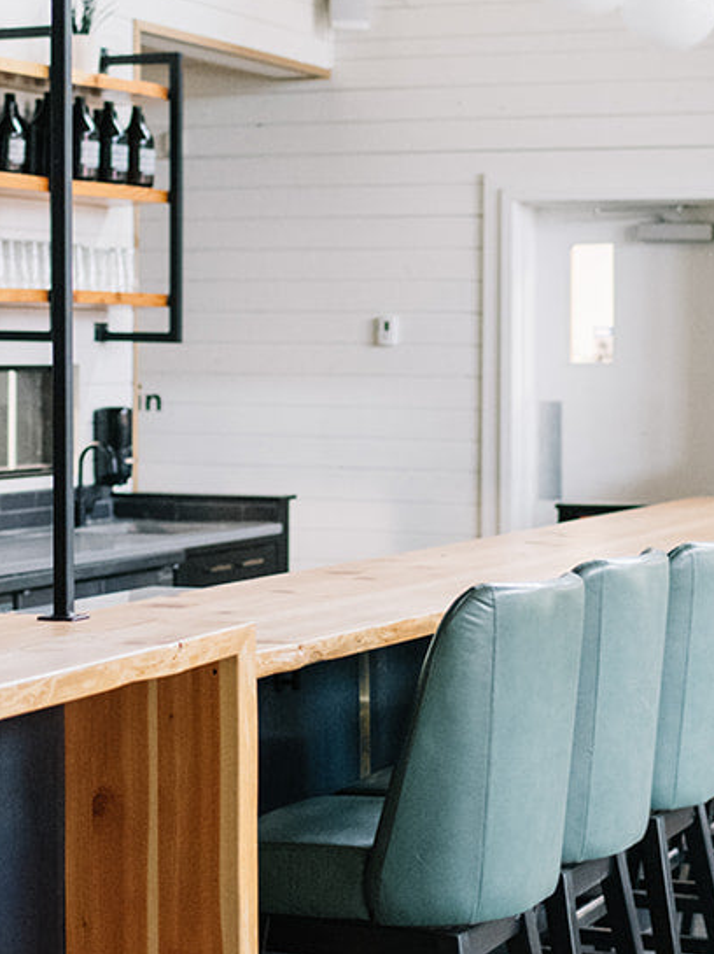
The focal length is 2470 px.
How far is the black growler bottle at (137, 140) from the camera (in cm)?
765.6
